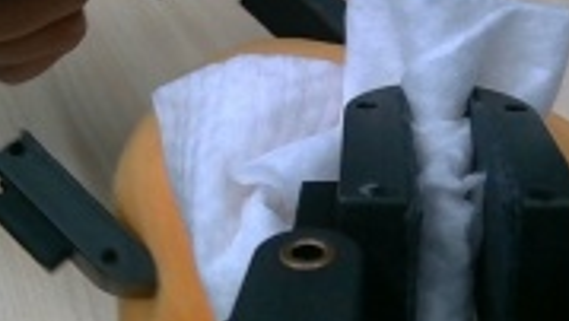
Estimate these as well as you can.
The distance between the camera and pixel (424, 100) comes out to 10.4 centimeters.
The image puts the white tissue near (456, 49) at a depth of 10.6 centimeters.
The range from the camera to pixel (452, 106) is 10.4 centimeters.
